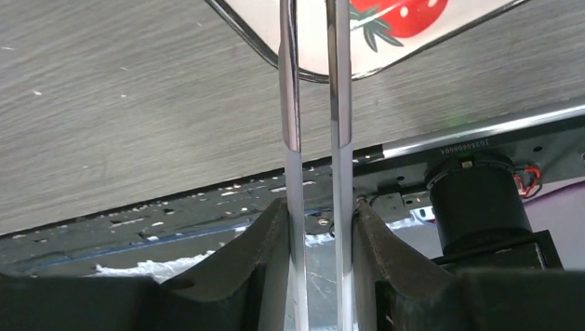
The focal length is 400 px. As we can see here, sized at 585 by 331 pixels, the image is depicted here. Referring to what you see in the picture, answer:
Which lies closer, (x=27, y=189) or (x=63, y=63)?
(x=63, y=63)

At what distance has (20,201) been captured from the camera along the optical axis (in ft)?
1.183

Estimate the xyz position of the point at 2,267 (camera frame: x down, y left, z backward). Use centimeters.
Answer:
(11.4, 32.3, -47.9)

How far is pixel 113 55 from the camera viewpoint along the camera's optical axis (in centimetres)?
22.7

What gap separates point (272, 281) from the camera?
0.094 metres

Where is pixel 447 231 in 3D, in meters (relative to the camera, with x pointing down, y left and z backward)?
(0.046, -0.107, -0.269)

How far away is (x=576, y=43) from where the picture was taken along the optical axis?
0.688ft

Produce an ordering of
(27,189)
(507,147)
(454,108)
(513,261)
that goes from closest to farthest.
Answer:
(513,261) < (454,108) < (507,147) < (27,189)

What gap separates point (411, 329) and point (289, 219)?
0.266 ft

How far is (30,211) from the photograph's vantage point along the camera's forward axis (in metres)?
0.375

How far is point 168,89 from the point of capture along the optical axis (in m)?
0.248

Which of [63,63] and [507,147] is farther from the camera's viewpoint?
[507,147]

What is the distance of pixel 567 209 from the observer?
1.176ft

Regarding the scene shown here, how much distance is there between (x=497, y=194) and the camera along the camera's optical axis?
0.261 m

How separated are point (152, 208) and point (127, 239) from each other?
73 mm

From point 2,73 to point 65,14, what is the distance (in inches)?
2.61

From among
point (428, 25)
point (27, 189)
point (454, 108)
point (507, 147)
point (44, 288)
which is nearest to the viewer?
point (44, 288)

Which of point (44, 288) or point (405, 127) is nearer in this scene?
point (44, 288)

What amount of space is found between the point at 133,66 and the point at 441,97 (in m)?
0.185

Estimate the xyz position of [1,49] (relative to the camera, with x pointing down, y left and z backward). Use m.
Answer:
(-0.062, 0.154, -0.226)

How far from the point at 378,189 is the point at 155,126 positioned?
176mm

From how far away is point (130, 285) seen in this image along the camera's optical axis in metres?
0.036

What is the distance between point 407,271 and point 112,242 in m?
0.407
